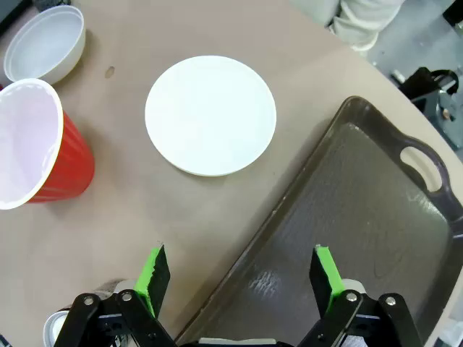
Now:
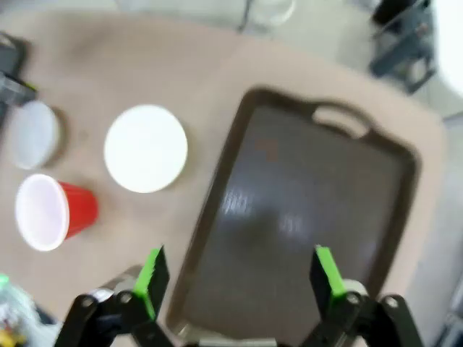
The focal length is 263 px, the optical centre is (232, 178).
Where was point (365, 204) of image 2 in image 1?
[421, 265]
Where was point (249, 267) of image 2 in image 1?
[290, 317]
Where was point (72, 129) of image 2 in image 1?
[97, 60]
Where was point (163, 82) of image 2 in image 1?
[243, 50]
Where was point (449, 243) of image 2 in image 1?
hidden
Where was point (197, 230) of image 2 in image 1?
[247, 252]
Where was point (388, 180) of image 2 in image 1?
[441, 244]
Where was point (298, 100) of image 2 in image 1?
[392, 131]
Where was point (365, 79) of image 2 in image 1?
[440, 137]
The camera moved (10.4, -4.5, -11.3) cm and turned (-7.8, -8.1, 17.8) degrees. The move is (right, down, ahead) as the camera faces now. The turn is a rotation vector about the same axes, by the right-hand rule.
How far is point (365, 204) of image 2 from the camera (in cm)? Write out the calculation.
Match in image 1: (421, 265)
Lens distortion: too large to triangulate
Estimated depth ≈ 34.8 cm
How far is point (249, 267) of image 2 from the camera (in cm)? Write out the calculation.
Match in image 1: (290, 317)
Lens distortion: too large to triangulate
Estimated depth ≈ 35.5 cm
